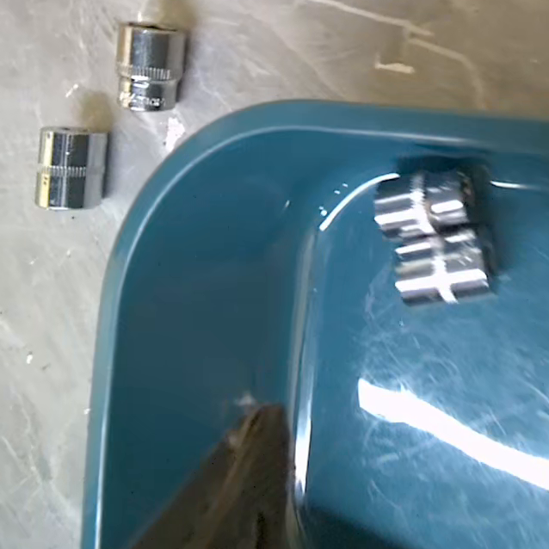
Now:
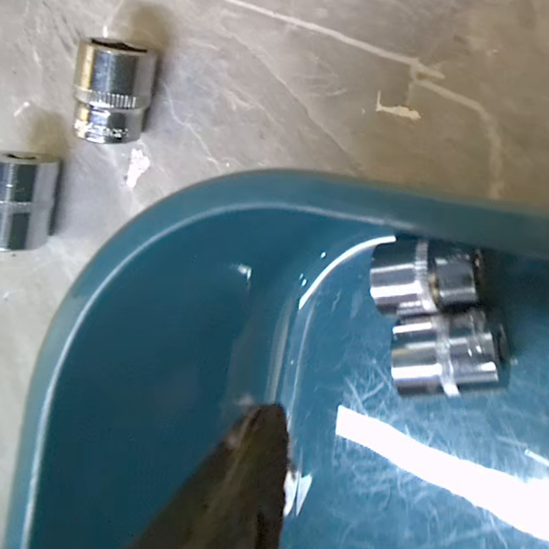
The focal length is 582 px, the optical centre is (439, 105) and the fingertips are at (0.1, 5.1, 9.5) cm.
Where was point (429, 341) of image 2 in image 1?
[427, 258]
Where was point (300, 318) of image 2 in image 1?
[320, 251]
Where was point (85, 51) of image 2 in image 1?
[124, 32]
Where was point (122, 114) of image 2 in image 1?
[159, 86]
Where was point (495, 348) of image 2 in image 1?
[484, 260]
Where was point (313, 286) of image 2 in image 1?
[329, 220]
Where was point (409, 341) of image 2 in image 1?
[410, 259]
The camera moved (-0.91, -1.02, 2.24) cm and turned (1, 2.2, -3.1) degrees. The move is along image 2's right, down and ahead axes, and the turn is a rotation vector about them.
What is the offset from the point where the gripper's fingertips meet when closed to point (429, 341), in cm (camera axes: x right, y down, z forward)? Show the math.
Same point in image 1: (427, 258)
Lens distortion: small
Without the rotation = (427, 258) rotated by (-1, -2.2, 3.1) degrees = (396, 268)
Shift in y = 268 - 341 = -73 px
Pixels from centre = 268 - 105 = 163 px
Depth = (focal length * move down - pixels from centre * move ahead) / shift = (582 * (-1.02) - 163 * 2.24) / (-73) = (-593.64 - 365.12) / (-73) = -958.76 / (-73) = 13.1 cm
Right of the camera ~ -0.2 cm
Down from the camera ~ 5.0 cm
From the fingertips = (right, down, depth) - fingertips = (-0.2, 5.0, 13.1) - (0.1, 5.1, 9.5) = (-0.3, -0.1, 3.6) cm
If I closed now, would that point be between the fingertips? no
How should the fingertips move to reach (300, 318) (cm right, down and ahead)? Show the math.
Same point in image 1: (320, 251)
Lens distortion: small
Without the rotation = (320, 251) rotated by (-1, -2.2, 3.1) degrees = (288, 256)
Shift in y = 256 - 318 = -62 px
Pixels from centre = 256 - 105 = 151 px
Depth = (focal length * move down - pixels from centre * move ahead) / shift = (582 * (-1.02) - 151 * 2.24) / (-62) = (-593.64 - 338.24) / (-62) = -931.88 / (-62) = 15.0 cm
Right of the camera ~ -3.6 cm
Down from the camera ~ 5.1 cm
From the fingertips = (right, down, depth) - fingertips = (-3.6, 5.1, 15.0) - (0.1, 5.1, 9.5) = (-3.7, 0.0, 5.5) cm
If I closed now, would that point be between the fingertips? no
